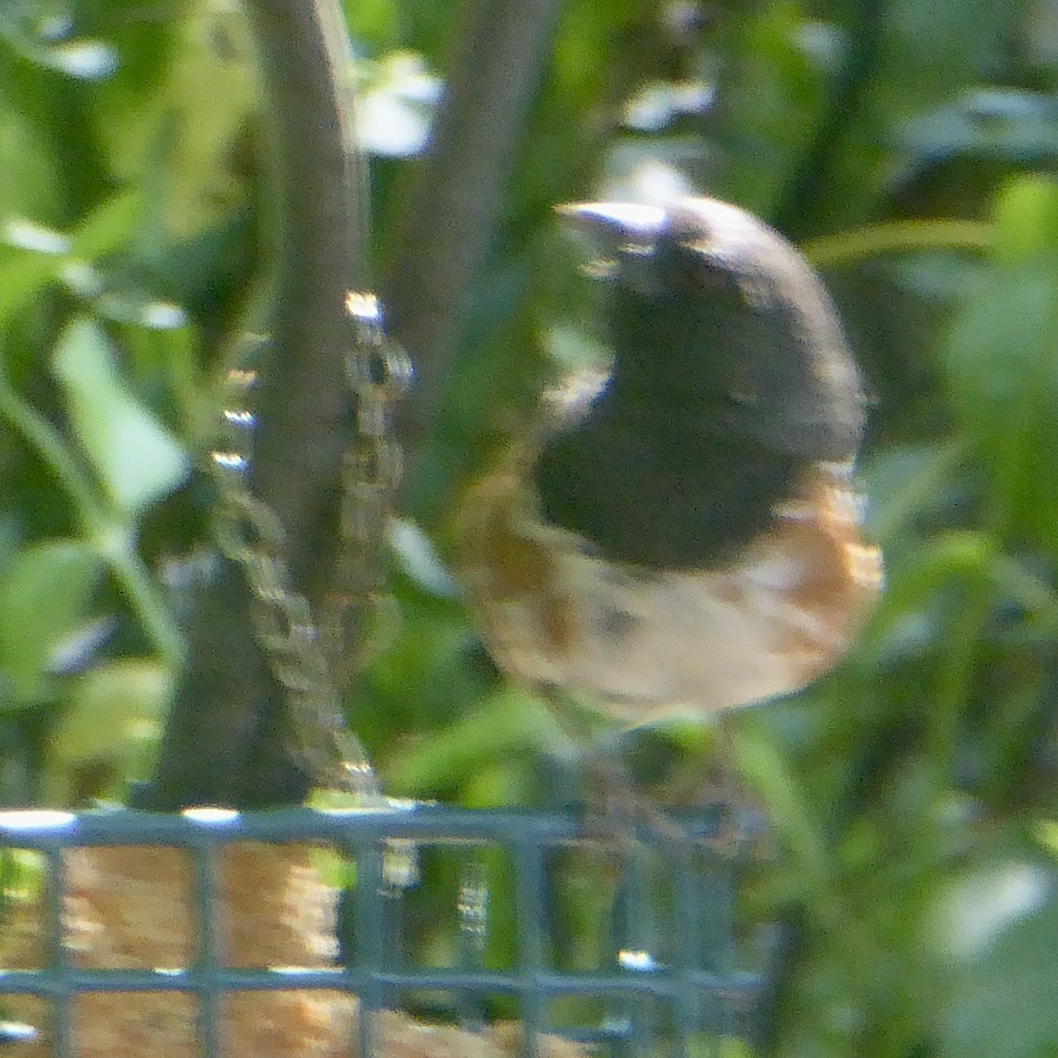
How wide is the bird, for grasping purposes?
56 millimeters

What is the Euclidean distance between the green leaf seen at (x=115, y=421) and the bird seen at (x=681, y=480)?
101 millimeters

